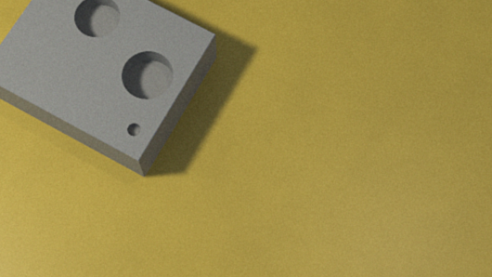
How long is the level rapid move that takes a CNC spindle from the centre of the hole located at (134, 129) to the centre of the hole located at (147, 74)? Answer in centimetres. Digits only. 4
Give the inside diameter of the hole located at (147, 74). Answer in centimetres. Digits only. 3
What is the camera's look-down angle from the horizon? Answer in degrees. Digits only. 73
